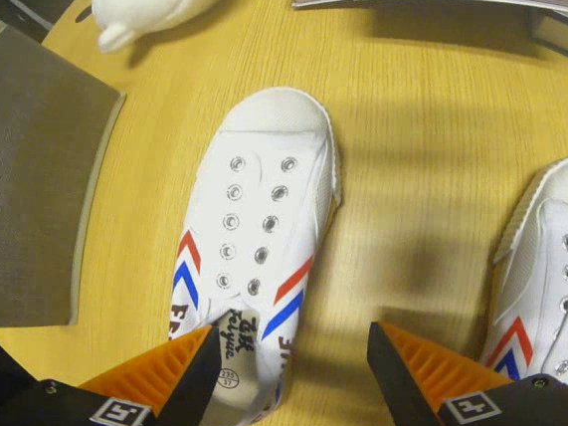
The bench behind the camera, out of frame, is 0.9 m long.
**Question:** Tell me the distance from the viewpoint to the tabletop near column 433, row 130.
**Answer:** 19.4 centimetres.

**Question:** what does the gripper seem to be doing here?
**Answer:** It seems to be reaching for a shoe, maybe to pick it up or arrange the pair.

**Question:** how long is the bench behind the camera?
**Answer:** 0.9 m

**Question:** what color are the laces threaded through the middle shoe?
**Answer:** no laces, the eyelets are empty

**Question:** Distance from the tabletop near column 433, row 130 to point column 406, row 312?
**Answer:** 13.5 centimetres.

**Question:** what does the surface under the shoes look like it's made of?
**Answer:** light wood or wood laminate

